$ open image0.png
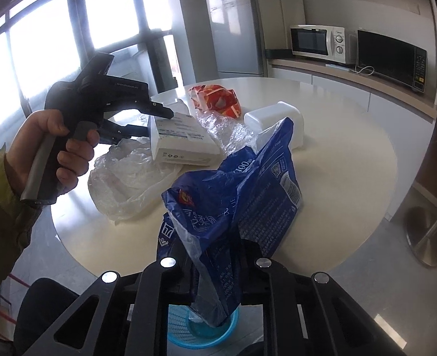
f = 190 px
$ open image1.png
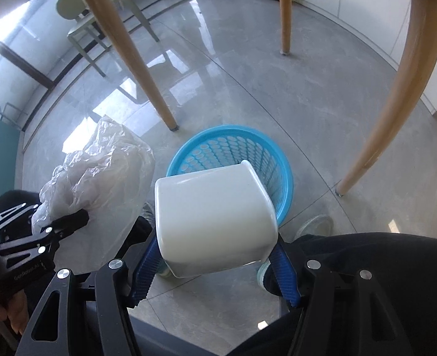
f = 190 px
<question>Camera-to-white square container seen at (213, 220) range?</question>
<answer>From where the picture was taken, the white square container seen at (213, 220) is about 89 mm away.</answer>
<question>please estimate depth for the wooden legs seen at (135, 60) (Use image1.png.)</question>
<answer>As far as I can tell, the wooden legs seen at (135, 60) are 367 mm from the camera.</answer>
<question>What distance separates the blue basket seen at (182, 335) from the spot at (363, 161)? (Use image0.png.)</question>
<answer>Between the blue basket seen at (182, 335) and the spot at (363, 161), the distance is 729 mm.</answer>
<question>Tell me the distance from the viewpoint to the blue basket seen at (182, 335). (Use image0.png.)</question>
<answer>In camera coordinates, the blue basket seen at (182, 335) has a depth of 501 mm.</answer>
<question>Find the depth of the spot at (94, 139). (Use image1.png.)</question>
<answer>Seen from the camera, the spot at (94, 139) lies at a depth of 186 mm.</answer>
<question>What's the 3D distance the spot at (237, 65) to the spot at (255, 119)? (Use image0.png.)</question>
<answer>A string stretched from the spot at (237, 65) to the spot at (255, 119) would measure 1370 mm.</answer>
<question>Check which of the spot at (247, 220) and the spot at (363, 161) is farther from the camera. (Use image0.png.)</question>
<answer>Between the spot at (247, 220) and the spot at (363, 161), the greater distance from the camera belongs to the spot at (363, 161).</answer>
